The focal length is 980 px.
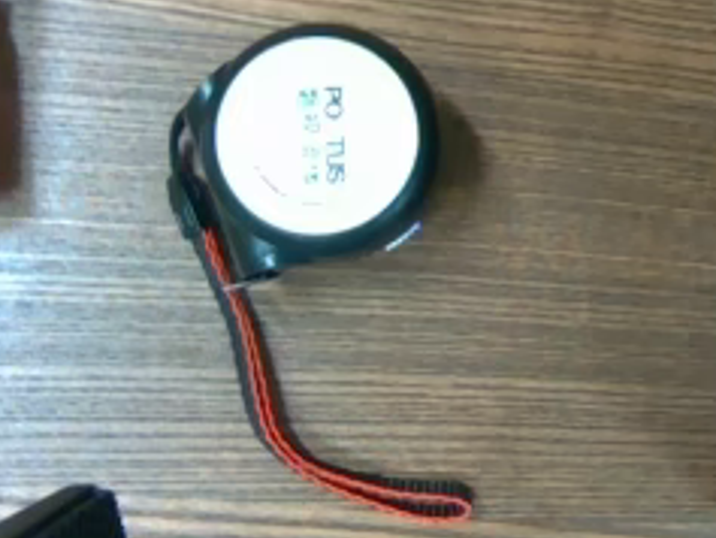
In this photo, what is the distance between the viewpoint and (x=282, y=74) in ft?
0.738

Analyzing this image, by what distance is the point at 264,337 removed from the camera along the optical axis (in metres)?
0.258

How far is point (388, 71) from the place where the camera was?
0.222 meters

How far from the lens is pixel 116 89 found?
0.857 ft

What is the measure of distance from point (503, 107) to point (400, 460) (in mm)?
96

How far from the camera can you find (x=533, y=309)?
25.8 cm

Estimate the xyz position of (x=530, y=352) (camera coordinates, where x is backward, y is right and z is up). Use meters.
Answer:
(-0.257, 0.045, -0.022)

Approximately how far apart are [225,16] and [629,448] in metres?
0.154

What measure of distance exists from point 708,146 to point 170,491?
0.164m

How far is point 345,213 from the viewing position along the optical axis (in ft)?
0.733

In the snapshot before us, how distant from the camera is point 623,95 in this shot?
262 mm

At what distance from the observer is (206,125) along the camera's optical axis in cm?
22.7

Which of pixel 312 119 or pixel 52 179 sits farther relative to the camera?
pixel 52 179

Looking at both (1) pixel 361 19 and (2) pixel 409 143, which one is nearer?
(2) pixel 409 143

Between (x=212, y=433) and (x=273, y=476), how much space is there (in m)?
0.018

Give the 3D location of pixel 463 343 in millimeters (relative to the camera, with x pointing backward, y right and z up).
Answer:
(-257, 28, -19)

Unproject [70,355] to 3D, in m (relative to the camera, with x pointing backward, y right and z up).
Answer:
(-0.257, -0.066, -0.020)

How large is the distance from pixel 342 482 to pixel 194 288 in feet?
0.196

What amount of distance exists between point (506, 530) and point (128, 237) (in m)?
0.119

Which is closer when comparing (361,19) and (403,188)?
(403,188)

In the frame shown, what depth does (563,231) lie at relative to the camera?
10.21 inches
